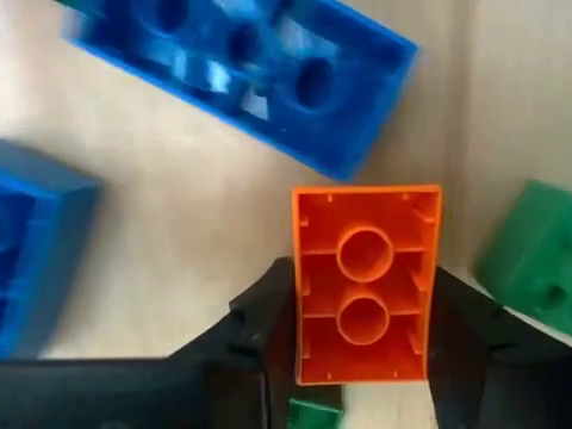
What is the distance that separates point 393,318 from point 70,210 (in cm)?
8.4

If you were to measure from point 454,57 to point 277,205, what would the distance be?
6.0cm

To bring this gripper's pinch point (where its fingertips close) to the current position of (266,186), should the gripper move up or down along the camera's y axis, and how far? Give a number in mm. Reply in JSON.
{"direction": "up", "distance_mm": 28}

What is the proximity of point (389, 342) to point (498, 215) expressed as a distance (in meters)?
0.048

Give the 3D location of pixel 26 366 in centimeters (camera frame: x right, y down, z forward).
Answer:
(-2.4, 1.4, 3.8)

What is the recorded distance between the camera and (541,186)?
9.6 cm

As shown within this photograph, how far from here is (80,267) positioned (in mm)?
118

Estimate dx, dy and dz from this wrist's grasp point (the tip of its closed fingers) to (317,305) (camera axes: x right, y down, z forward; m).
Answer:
(-0.012, 0.001, -0.020)

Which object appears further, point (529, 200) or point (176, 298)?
point (176, 298)

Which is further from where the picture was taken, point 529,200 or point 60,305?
point 60,305

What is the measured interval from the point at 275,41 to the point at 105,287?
0.287 feet

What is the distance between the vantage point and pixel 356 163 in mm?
82

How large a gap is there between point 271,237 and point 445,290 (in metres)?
0.050

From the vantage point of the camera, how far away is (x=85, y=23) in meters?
0.079

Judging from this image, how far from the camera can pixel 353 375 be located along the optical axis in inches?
3.54

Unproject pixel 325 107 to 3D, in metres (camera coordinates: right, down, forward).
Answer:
(0.009, -0.022, 0.081)

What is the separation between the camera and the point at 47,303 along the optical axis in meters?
0.107

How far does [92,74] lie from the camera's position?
0.343 ft

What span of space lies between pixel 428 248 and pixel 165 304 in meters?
0.080

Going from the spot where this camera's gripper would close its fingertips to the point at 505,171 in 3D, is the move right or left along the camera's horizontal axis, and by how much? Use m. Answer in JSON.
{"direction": "right", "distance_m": 0.041}

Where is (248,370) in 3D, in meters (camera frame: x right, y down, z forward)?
(-0.005, 0.022, 0.056)

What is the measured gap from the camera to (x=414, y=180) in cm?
10.3

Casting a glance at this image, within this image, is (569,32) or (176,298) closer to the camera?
(569,32)

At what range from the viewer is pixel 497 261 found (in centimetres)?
9.7

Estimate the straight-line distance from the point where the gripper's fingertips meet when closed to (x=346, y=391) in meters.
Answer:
0.039
